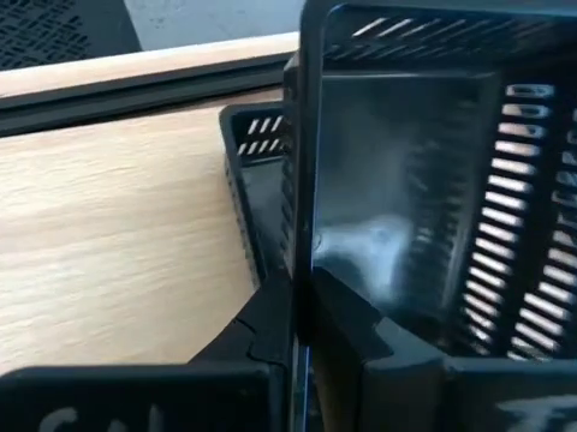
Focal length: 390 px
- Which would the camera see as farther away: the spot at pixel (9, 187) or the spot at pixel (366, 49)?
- That's the spot at pixel (9, 187).
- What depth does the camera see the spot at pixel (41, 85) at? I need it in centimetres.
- Maybe 22.1 centimeters.
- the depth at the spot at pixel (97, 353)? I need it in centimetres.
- 18.4 centimeters, roughly.
